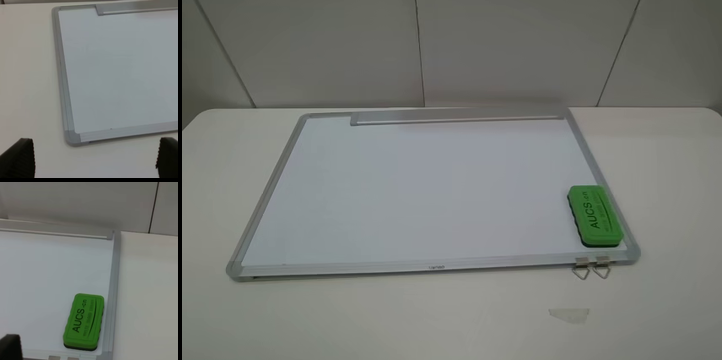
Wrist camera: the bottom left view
The eraser at 84,321: how wide, in mm?
Answer: 60
Say the depth of the eraser at 84,321. In mm, please.
Answer: 448
